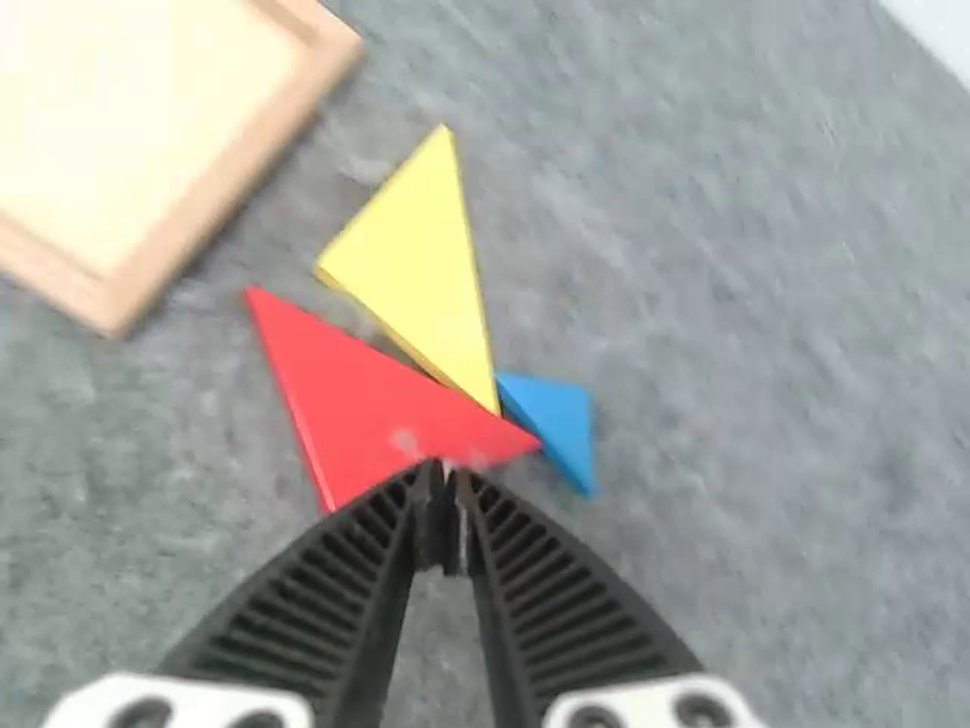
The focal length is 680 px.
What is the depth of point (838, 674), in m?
0.244
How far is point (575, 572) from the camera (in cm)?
9.8
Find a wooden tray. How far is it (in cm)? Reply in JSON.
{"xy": [146, 112], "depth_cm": 19.1}
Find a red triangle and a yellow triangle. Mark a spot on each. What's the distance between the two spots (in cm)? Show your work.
Red triangle: pixel (372, 417), depth ~ 18.8 cm
Yellow triangle: pixel (402, 257), depth ~ 20.7 cm
Gap across the image ~ 4.8 cm
Depth gap = 20.7 - 18.8 = 1.9 cm
Straight-line distance = sqrt(gap across the image**2 + depth gap**2) = sqrt(4.8**2 + 1.9**2) = 5.2 cm
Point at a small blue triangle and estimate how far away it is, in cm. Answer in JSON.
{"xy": [553, 410], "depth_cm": 21.2}
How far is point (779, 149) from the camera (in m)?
0.311
